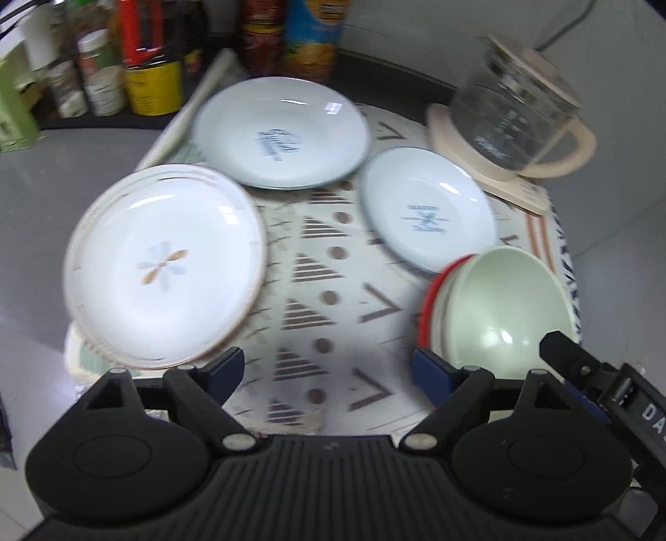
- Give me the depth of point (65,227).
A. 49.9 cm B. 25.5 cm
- B.
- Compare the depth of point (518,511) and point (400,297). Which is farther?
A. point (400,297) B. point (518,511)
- A.
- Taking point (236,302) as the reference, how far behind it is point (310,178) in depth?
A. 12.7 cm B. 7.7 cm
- B.
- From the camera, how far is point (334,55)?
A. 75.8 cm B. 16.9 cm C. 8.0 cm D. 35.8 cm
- D.
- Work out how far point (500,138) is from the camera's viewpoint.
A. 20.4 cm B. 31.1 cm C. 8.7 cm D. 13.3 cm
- B.
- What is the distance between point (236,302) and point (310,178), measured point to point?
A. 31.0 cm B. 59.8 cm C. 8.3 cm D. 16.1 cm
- D.
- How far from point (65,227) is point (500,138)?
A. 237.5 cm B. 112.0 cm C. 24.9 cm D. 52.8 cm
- D.
